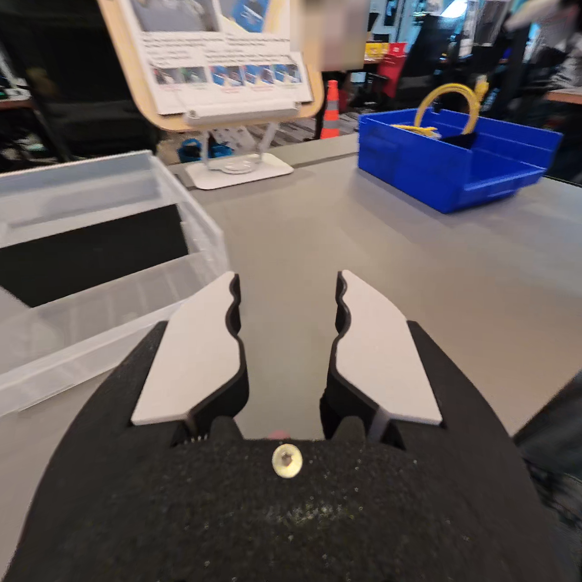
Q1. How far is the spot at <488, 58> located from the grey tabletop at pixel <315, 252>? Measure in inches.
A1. 146.9 in.

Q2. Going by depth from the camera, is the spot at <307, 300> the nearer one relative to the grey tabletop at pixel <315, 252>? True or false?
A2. True.

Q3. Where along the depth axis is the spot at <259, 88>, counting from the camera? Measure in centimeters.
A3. 44.0 cm.

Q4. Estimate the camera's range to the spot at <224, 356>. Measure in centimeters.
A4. 7.6 cm.

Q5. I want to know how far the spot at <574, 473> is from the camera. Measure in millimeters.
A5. 222 mm.

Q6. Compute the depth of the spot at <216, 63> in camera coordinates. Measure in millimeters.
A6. 409 mm.

